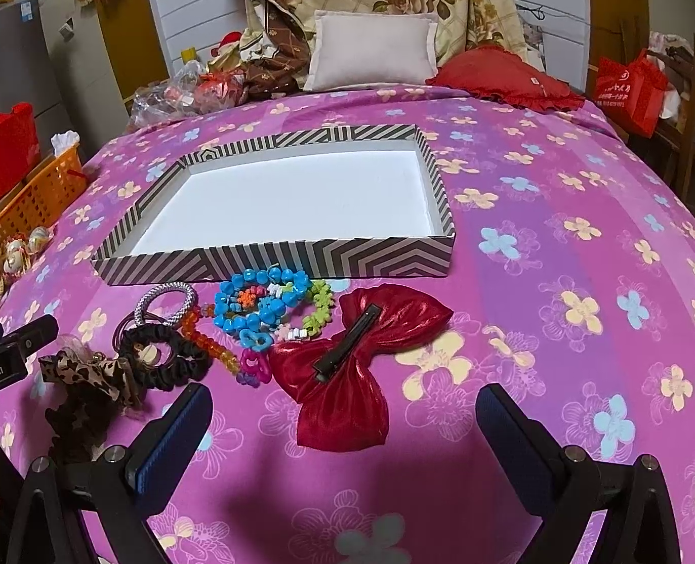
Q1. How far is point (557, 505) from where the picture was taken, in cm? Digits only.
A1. 4.5

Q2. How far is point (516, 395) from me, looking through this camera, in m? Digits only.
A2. 0.149

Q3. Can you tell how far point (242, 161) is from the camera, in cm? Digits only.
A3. 38.6

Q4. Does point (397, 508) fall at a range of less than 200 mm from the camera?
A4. Yes

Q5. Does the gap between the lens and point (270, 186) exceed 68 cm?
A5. No

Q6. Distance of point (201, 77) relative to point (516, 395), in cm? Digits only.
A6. 120.3

